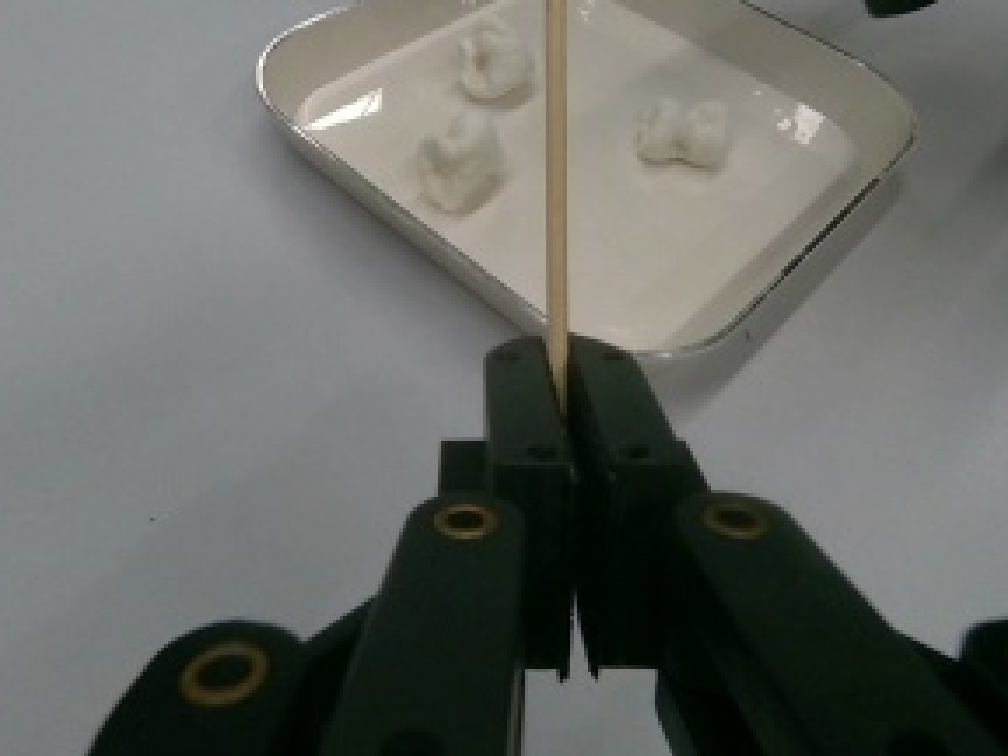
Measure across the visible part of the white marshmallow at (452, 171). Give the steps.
True size: about 2.4 cm
Opposite edges: (424, 192), (498, 138)
Size in pixels = sqrt((498 - 424)^2 + (192 - 138)^2) = 92 px
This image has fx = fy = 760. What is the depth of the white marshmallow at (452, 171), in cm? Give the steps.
Distance = focal length * true size / size in pixels = 760 * 2.4 / 92 = 19.8 cm
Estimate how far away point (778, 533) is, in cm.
6.6
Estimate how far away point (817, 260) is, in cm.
20.8
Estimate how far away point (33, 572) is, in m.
0.142
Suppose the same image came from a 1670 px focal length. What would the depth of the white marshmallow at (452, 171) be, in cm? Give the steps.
Distance = focal length * true size / size in pixels = 1670 * 2.4 / 92 = 43.6 cm
